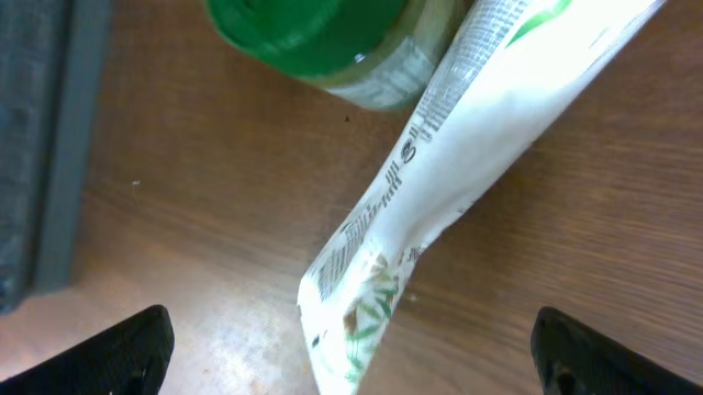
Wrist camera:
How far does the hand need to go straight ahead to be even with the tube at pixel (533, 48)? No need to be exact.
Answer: Approx. 3 cm.
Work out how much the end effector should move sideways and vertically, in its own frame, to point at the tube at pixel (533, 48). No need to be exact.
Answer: Right by 5 cm; up by 7 cm.
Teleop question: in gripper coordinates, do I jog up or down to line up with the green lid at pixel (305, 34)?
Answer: Up.
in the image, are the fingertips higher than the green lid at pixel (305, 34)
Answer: No.
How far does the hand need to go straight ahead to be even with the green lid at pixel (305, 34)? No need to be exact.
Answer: Approx. 4 cm.
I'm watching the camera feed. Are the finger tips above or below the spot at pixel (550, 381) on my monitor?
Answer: Above.
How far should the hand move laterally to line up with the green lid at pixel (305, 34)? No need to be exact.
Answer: Left by 1 cm.
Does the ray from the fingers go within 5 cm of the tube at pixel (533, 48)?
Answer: No.
